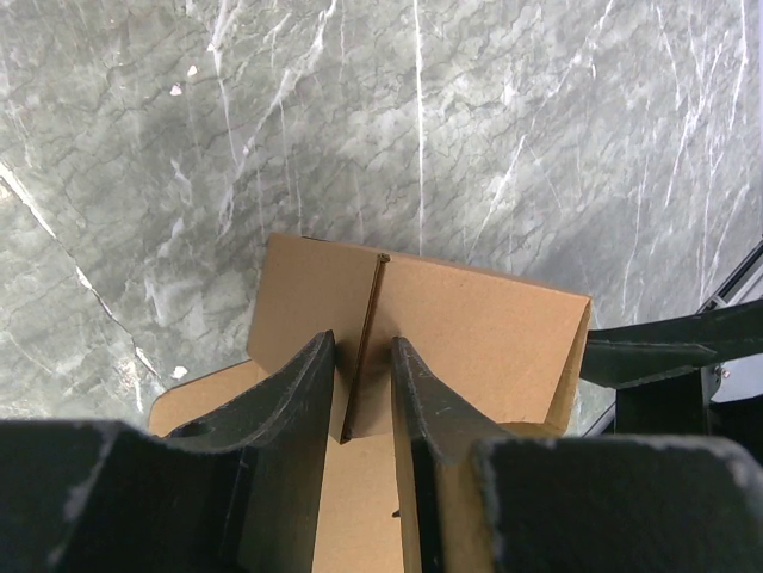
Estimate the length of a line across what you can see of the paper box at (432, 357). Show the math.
Real size ≈ 14.8 cm
Edge pixels: (253, 325), (576, 384)
Size in the image = √((576 − 253)² + (384 − 325)²) = 328 px
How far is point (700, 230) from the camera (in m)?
0.456
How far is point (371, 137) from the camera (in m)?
0.242
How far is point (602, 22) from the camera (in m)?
0.322
